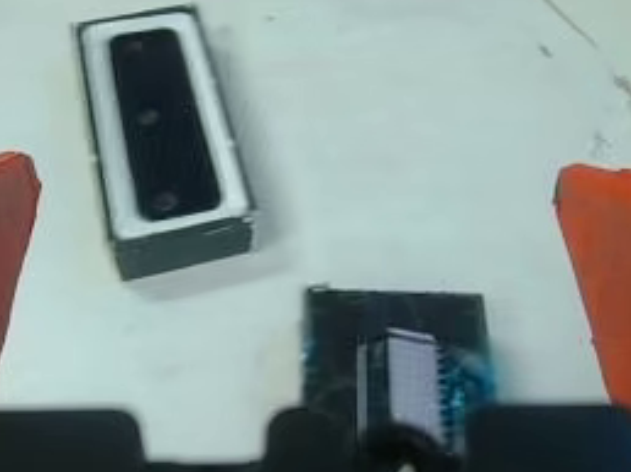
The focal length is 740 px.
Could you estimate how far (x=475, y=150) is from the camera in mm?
284

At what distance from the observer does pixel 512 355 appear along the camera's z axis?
0.773ft

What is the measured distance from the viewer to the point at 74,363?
0.764 ft

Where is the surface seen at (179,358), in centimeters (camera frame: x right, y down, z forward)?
(-4.3, 3.9, 23.4)

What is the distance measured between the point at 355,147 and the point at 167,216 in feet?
0.27

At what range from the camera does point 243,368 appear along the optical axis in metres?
0.23

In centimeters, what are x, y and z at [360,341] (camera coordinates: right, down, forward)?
(1.3, 3.0, 20.9)

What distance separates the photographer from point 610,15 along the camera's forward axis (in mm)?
328

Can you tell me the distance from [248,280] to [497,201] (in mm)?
96

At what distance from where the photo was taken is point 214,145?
0.26m

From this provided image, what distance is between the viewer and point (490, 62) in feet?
1.02

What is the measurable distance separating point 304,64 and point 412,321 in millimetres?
142

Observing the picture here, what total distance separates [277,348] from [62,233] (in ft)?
0.30

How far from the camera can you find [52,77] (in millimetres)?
306

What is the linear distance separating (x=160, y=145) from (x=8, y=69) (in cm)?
9.9

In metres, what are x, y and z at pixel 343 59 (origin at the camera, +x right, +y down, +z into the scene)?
(0.012, -0.074, 0.313)

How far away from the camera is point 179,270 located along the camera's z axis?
0.25 metres
